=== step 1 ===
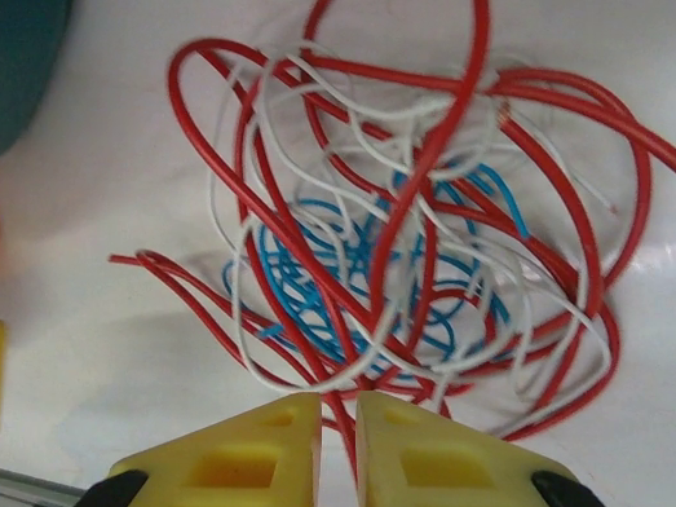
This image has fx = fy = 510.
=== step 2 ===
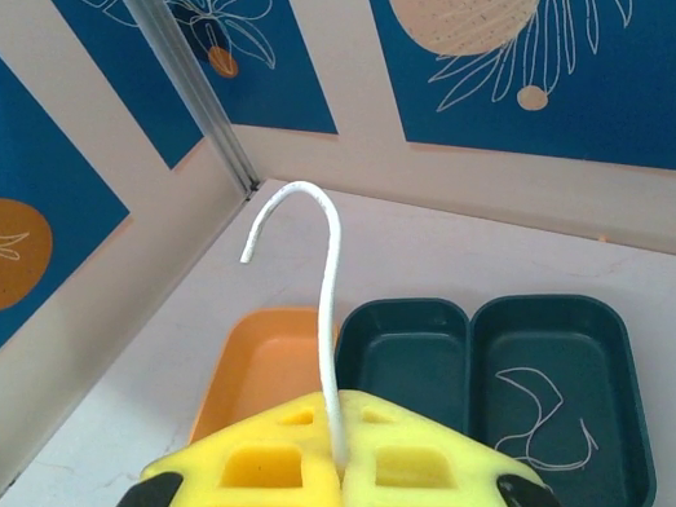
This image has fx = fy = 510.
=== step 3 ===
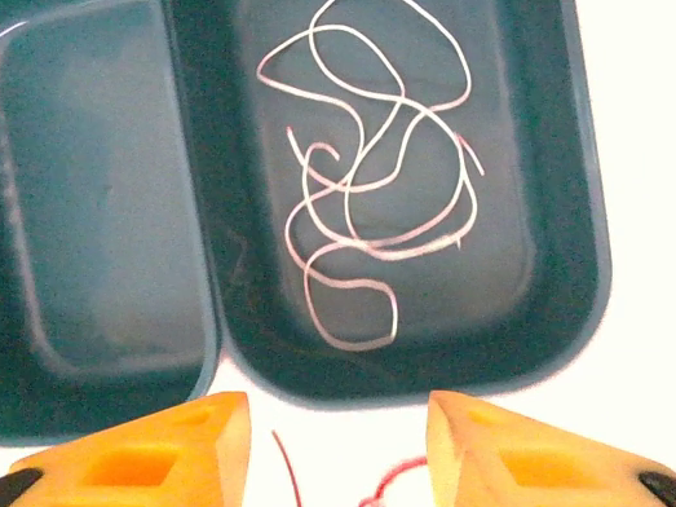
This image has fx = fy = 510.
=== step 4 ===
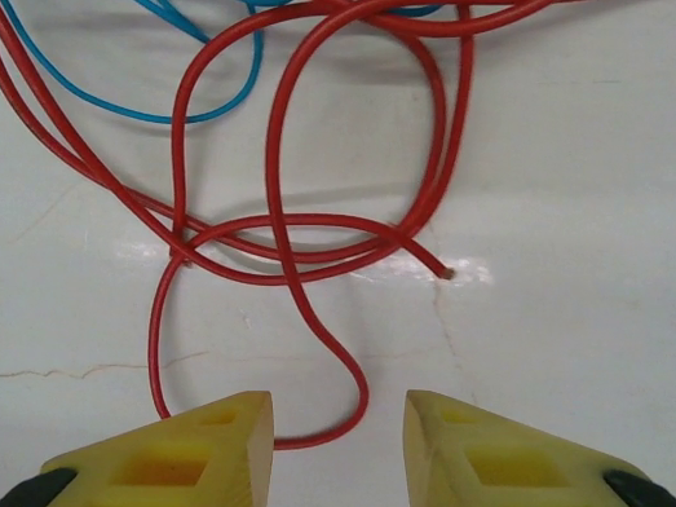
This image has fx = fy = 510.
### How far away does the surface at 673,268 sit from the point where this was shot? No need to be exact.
The depth is 141 mm.

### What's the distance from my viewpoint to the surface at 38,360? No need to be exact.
It's about 174 mm away.

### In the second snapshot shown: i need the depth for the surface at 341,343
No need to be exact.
Roughly 645 mm from the viewpoint.

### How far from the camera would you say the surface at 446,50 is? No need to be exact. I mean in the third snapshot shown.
Roughly 252 mm from the viewpoint.

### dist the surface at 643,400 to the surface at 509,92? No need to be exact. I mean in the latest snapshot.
106 mm

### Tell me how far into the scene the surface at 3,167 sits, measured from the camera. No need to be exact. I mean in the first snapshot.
The depth is 258 mm.

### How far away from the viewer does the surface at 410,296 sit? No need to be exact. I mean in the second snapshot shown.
Roughly 734 mm.

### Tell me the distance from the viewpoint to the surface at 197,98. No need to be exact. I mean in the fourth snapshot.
Roughly 132 mm.

